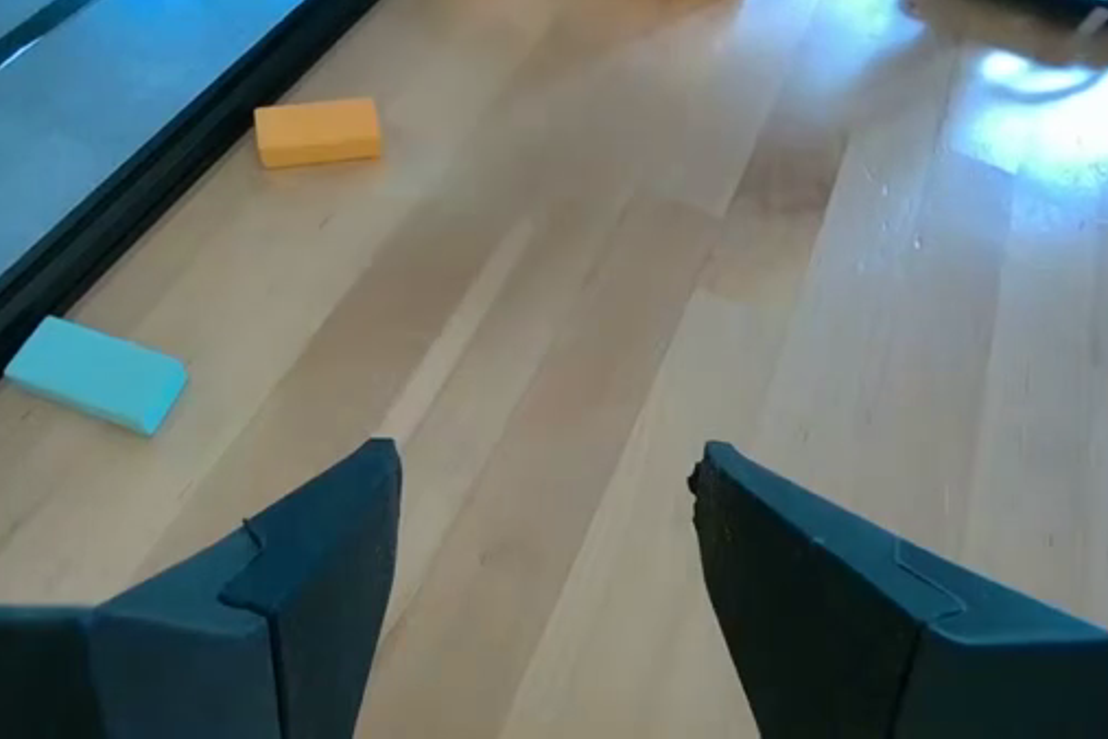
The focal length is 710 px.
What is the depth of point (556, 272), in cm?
34.2
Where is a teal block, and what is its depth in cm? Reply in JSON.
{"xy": [99, 372], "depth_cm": 28.0}
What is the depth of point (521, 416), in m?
0.300
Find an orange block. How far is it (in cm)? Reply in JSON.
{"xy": [315, 132], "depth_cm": 35.8}
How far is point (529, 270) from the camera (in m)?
0.340
